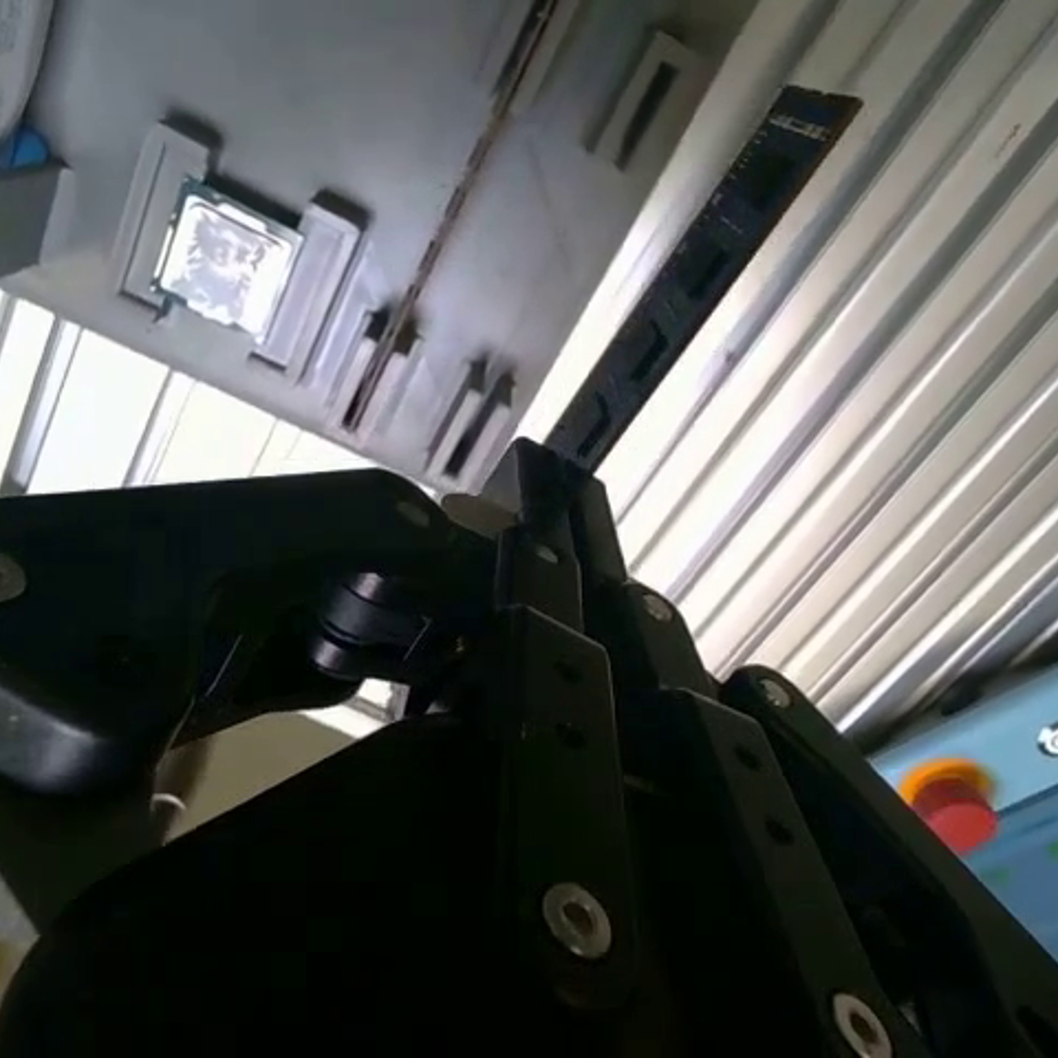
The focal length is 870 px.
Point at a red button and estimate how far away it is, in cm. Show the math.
Position in the image: (948, 799)
Opposite edges: (929, 783), (987, 840)
Apparent size = √((987 − 929)² + (840 − 783)²) = 81 px
Physical size ≈ 2.9 cm
Depth = focal length × physical size / apparent size = 870 × 2.9 / 81 = 31.1 cm
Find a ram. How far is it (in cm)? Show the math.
Position in the image: (706, 254)
Opposite edges: (566, 455), (823, 96)
Apparent size = √((823 − 566)² + (455 − 96)²) = 442 px
Physical size ≈ 7.0 cm
Depth = focal length × physical size / apparent size = 870 × 7.0 / 442 = 13.8 cm
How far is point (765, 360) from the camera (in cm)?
29.4
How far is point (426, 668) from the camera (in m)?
0.109
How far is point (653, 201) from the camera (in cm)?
26.9
